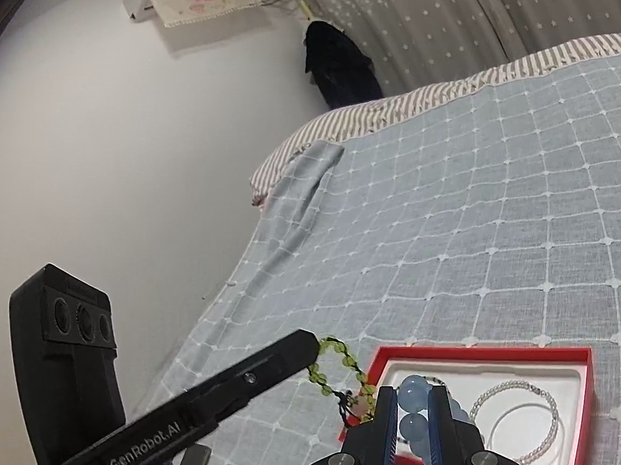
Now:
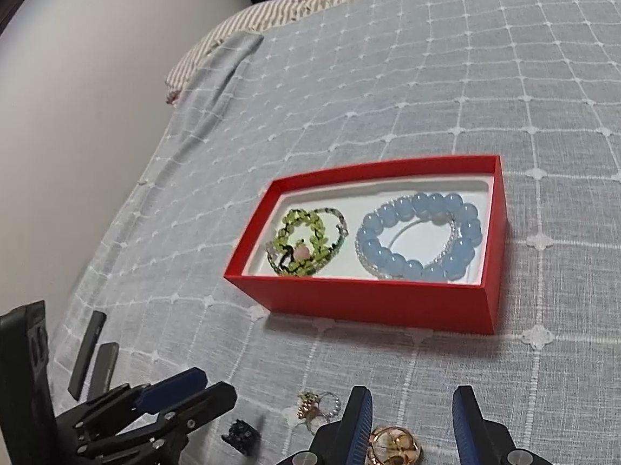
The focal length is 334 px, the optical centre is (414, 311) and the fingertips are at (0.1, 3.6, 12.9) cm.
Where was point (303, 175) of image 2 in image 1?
[410, 346]
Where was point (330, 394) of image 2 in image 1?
out of view
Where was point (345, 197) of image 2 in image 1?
[451, 374]
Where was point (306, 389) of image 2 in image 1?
out of view
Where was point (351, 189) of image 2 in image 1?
[456, 367]
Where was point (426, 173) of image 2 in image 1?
[524, 360]
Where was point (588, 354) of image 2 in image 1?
out of view
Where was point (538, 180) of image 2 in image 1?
out of view
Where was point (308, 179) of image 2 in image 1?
[415, 352]
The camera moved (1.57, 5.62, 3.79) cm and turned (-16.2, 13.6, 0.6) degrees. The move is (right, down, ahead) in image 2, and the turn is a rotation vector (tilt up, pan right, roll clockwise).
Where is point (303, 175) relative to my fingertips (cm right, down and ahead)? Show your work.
Same point in image 1: (410, 346)
Lens distortion: too large to triangulate
Depth ≈ 22.7 cm
Right of the camera ≈ -8.4 cm
Down from the camera ≈ -10.3 cm
From the fingertips = (right, down, depth) - fingertips = (-8.4, -10.3, 22.7) - (0.1, 3.6, 12.9) = (-8.5, -13.9, 9.8) cm
Between the fingers? no
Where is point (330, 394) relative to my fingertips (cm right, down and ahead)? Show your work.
Same point in image 1: out of view, so can't triangulate
Depth ≈ 19.9 cm
Right of the camera ≈ -5.2 cm
Down from the camera ≈ 5.2 cm
From the fingertips = (right, down, depth) - fingertips = (-5.2, 5.2, 19.9) - (0.1, 3.6, 12.9) = (-5.3, 1.6, 7.0) cm
Between the fingers? no
